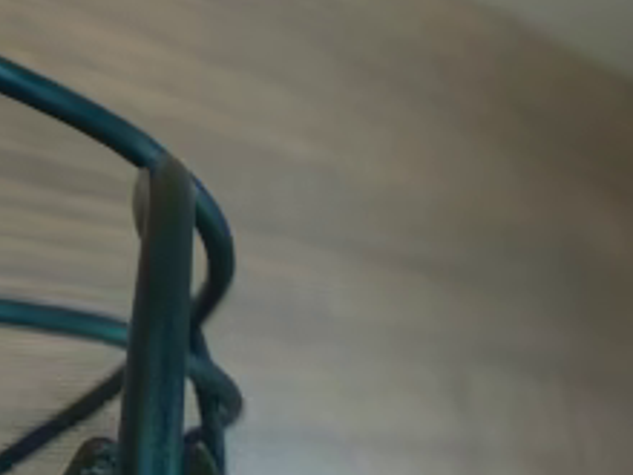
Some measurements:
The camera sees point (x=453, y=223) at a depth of 587 millimetres.
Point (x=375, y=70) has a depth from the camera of 589 millimetres.
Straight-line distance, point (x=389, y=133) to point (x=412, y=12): 119 millimetres.
